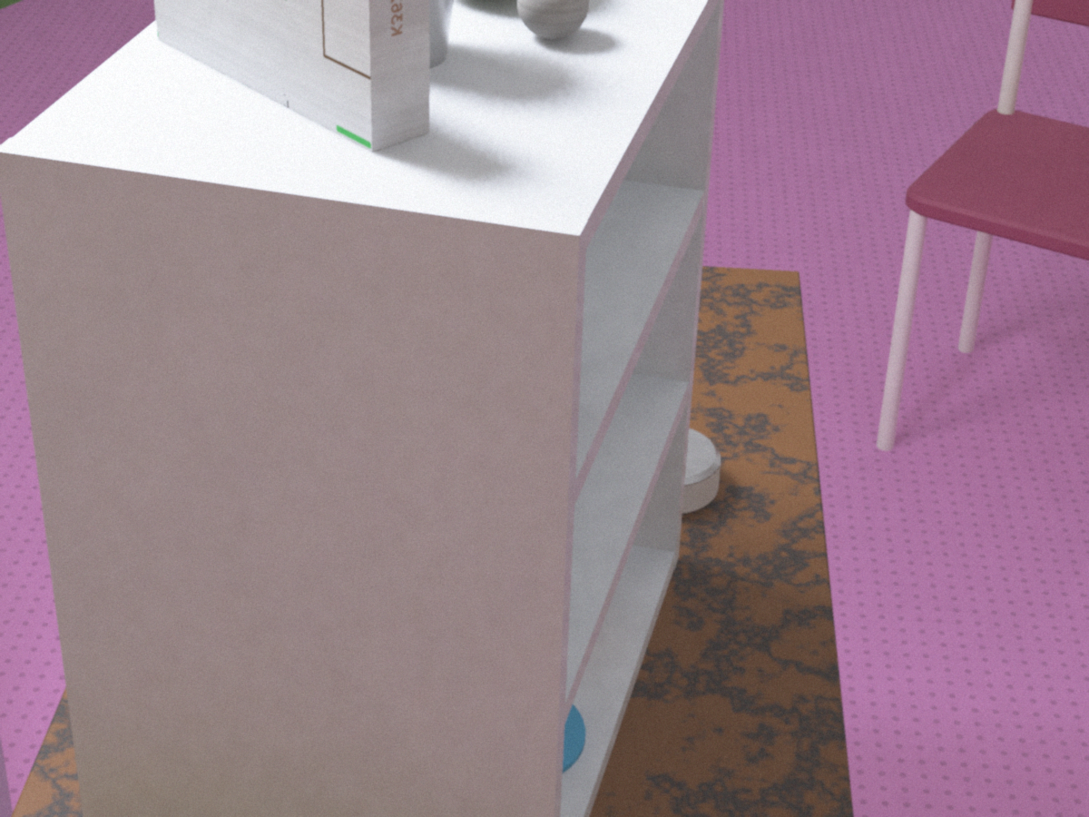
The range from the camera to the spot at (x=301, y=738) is 1079 mm.
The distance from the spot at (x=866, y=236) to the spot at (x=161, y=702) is 2918 mm.
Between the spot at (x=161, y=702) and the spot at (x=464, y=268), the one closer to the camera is the spot at (x=464, y=268).
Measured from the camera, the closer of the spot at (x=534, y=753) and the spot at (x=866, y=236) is the spot at (x=534, y=753).
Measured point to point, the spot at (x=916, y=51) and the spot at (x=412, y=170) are 3956 mm apart.
